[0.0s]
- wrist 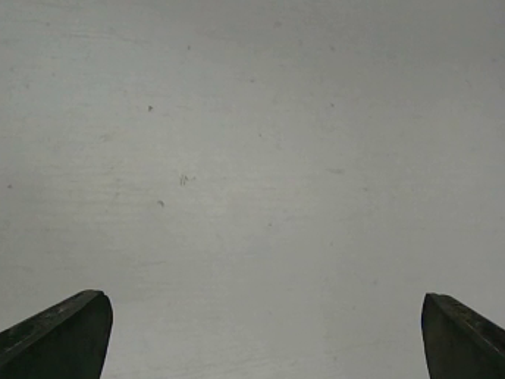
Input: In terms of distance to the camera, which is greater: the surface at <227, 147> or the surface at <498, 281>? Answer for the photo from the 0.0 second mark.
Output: the surface at <498, 281>
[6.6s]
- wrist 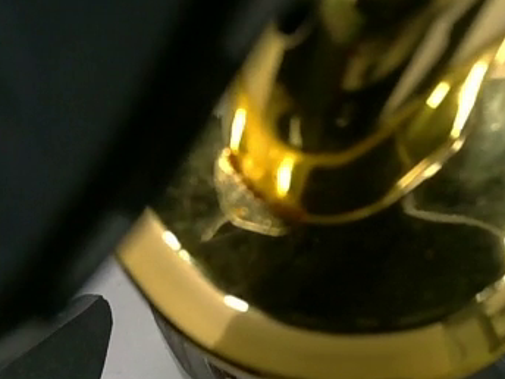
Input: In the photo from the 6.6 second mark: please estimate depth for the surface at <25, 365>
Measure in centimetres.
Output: roughly 10.2 cm
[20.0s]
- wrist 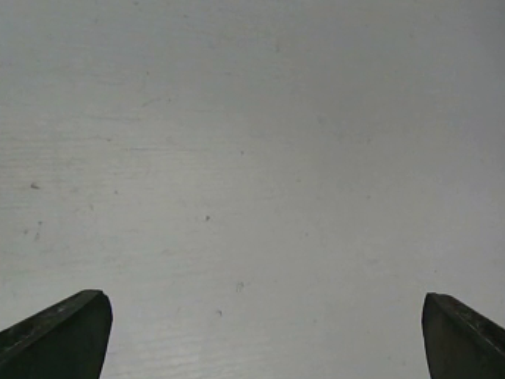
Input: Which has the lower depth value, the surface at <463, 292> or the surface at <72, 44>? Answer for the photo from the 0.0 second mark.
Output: the surface at <72, 44>
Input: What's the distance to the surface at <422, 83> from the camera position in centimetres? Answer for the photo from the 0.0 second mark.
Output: roughly 41.7 cm
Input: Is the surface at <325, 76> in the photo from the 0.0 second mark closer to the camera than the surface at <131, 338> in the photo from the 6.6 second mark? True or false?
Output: false
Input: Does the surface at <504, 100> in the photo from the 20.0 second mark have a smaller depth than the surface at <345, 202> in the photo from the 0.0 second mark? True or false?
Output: false
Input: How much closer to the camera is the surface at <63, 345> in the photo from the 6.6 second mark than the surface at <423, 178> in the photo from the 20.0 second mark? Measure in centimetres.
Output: 30.2 cm
